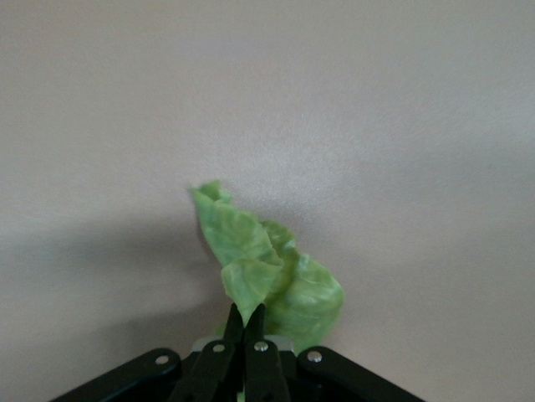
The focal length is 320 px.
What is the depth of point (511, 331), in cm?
19.7
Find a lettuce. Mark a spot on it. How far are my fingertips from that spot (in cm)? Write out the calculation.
Where the fingertips would meet: pixel (248, 320), depth ~ 16.4 cm
Lettuce: pixel (266, 271), depth ~ 14.4 cm
Ahead = object depth - fingertip depth = 14.4 - 16.4 = -2.0 cm
Right of the fingertips ~ 0.9 cm
Down from the fingertips ~ -2.9 cm
Straight-line distance = sqrt(ahead**2 + right**2 + down**2) = sqrt((-2.0)**2 + 0.9**2 + (-2.9)**2) = 3.6 cm
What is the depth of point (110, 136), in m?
0.176
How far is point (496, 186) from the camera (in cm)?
19.9
